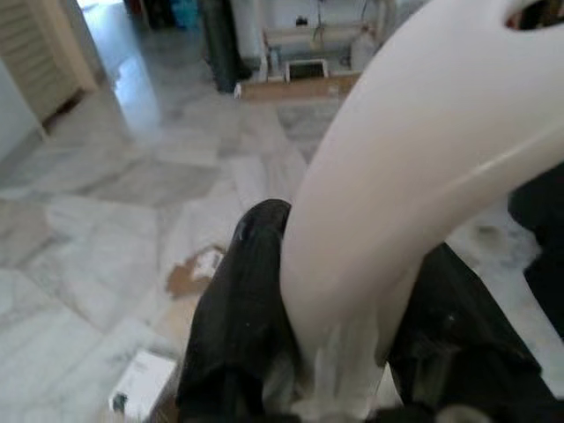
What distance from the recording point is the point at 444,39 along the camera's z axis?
63mm

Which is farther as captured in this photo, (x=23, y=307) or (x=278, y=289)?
(x=23, y=307)

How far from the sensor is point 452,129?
6.3 centimetres

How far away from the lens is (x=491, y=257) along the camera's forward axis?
0.984 meters

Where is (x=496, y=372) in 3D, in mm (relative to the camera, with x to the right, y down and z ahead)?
(47, 37, 79)

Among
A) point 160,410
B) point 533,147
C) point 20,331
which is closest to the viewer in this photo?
point 533,147

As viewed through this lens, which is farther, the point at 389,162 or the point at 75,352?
the point at 75,352

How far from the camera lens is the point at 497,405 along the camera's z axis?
0.078 meters

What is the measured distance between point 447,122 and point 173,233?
1189mm

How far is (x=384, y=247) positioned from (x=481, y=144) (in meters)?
0.027

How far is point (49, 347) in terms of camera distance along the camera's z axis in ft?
2.938

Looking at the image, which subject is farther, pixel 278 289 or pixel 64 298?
pixel 64 298

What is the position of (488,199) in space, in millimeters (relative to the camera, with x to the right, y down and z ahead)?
(41, -1, 70)

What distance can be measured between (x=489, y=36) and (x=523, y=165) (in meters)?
0.023

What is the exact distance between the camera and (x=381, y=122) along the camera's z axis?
0.231 feet

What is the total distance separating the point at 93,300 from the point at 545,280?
3.872 feet

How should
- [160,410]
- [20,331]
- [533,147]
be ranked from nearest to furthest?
[533,147] < [160,410] < [20,331]

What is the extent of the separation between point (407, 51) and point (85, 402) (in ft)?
3.230

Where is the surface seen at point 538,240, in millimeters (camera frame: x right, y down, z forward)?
(733, 95, 1014)

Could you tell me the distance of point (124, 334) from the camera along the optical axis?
0.906 metres

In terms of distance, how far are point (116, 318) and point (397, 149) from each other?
1.039 m

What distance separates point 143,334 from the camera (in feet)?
2.959

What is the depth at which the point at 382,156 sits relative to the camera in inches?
2.79
